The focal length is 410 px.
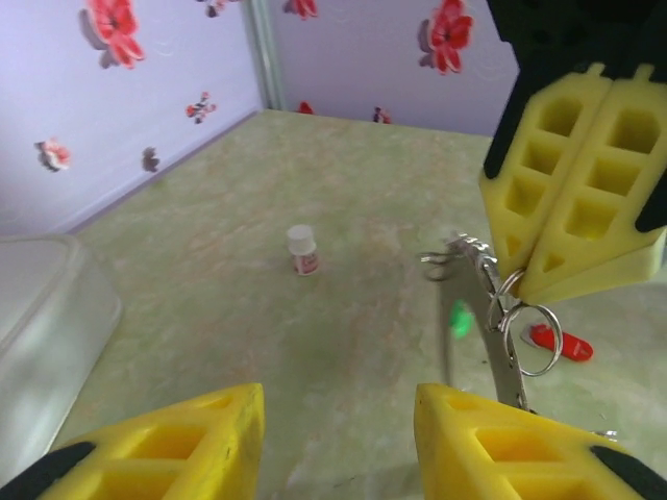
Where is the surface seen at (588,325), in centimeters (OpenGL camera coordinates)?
(22.8, -6.8, -36.3)

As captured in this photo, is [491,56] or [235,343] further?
[491,56]

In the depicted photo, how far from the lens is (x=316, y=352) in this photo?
372mm

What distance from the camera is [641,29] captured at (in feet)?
0.328

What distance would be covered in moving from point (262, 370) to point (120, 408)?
12.3 centimetres

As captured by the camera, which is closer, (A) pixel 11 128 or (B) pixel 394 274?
(B) pixel 394 274

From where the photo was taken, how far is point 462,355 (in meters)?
0.353

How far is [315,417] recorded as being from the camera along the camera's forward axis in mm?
325

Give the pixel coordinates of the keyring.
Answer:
(502,338)

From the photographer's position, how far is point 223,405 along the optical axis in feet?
0.258

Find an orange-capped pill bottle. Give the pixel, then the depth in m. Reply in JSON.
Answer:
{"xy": [303, 251], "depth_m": 0.429}

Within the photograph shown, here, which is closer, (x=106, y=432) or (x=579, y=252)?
(x=106, y=432)

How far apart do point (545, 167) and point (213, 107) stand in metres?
0.732

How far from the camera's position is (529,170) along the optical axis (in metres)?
0.118

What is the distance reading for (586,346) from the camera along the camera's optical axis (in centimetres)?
34.1

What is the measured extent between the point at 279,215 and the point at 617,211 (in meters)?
0.465

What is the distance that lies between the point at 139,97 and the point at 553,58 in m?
0.646

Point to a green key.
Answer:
(459,318)

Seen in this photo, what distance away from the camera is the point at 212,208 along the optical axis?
1.877ft

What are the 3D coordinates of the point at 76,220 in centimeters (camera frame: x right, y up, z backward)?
(-36.7, 4.2, -58.0)
